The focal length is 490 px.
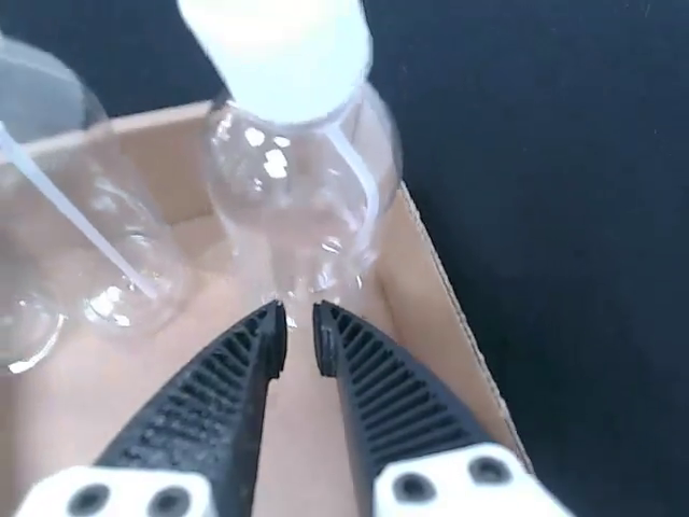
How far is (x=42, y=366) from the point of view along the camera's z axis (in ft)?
0.529

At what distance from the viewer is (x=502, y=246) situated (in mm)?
193

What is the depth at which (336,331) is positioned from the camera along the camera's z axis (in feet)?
0.383

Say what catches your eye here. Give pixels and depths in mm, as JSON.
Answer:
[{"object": "cardboard box", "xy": [431, 282], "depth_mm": 140}]

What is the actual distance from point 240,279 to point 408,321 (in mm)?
61

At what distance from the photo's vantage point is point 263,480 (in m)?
0.151

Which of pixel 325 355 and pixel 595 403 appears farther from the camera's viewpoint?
pixel 595 403

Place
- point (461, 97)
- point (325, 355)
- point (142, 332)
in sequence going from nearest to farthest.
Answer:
point (325, 355), point (142, 332), point (461, 97)

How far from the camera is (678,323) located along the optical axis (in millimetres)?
183

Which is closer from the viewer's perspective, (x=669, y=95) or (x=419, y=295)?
(x=419, y=295)

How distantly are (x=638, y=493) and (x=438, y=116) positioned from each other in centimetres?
15.9

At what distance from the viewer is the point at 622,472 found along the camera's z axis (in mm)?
160

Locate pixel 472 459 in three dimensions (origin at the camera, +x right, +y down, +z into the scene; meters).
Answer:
(0.022, 0.033, 0.079)

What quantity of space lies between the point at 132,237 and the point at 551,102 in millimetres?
187

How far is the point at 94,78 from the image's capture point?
21.2cm

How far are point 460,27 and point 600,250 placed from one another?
12.7cm

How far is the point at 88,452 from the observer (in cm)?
15.1

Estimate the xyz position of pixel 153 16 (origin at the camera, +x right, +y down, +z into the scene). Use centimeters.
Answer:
(-8.5, -10.8, 22.5)
